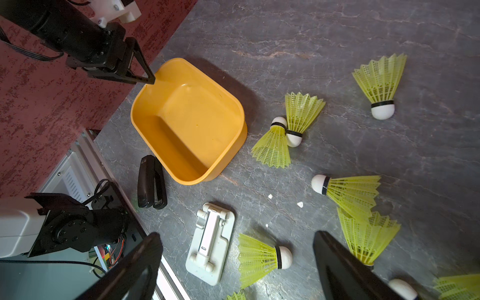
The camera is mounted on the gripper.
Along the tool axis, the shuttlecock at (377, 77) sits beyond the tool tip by 19.7cm.
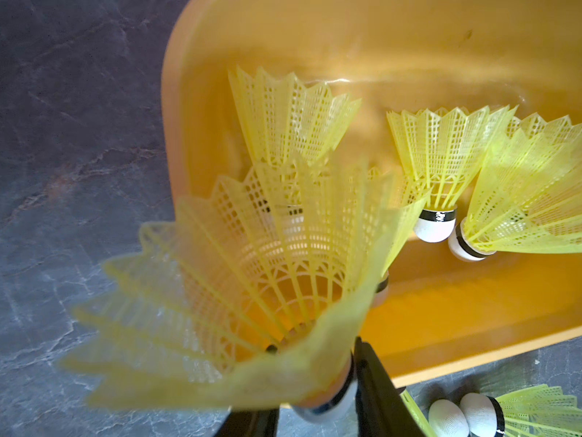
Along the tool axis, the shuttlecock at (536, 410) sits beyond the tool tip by 4.0cm.
